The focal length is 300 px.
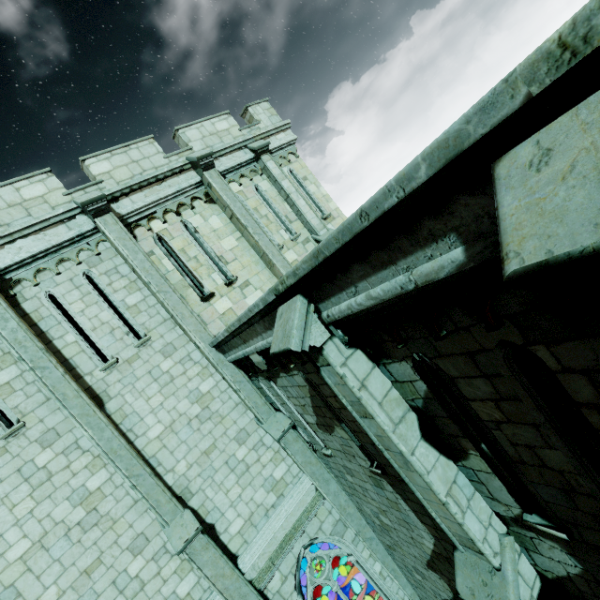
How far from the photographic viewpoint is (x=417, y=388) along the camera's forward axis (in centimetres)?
373

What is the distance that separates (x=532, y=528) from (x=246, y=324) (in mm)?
4932

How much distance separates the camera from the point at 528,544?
4.02m

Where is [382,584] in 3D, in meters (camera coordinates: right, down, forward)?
(2.45, 8.48, 8.95)

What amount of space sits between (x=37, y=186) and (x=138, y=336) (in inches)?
218

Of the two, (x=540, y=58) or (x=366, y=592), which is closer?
(x=540, y=58)

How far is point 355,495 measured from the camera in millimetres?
8297

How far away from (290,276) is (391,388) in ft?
6.80

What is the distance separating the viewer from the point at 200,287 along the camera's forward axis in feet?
31.8

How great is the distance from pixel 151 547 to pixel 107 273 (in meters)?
7.06

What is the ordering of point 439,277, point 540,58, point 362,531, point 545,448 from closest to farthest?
point 540,58 → point 439,277 → point 545,448 → point 362,531

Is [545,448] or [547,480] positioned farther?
[547,480]

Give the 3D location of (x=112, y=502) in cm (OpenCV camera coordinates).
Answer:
(-445, 480, 710)

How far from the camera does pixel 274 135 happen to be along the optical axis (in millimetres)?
12258

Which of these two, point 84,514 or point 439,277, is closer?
point 439,277

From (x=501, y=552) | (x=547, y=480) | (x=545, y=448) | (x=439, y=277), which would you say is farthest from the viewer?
(x=501, y=552)

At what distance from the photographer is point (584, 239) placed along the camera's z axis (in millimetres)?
1121

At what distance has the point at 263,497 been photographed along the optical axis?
8.33 m

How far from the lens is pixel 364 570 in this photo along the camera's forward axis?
8.94 metres

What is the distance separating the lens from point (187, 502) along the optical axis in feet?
25.1

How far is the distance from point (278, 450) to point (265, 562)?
8.40 ft

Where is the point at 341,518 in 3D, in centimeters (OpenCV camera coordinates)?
(124, 649, 889)

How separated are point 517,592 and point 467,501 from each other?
118 cm
